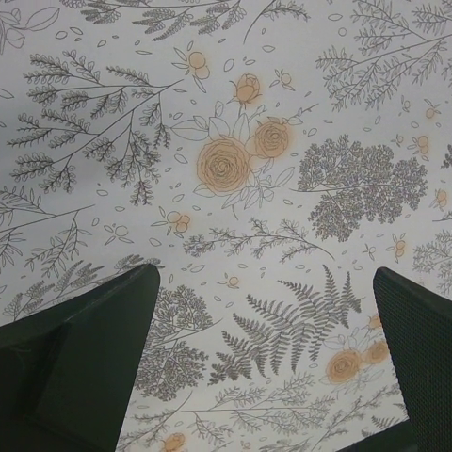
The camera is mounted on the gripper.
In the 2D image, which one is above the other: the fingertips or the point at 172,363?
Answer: the fingertips
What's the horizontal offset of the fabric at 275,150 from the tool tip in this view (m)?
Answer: 0.007 meters to the right
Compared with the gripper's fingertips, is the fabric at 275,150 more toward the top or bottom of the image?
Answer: top
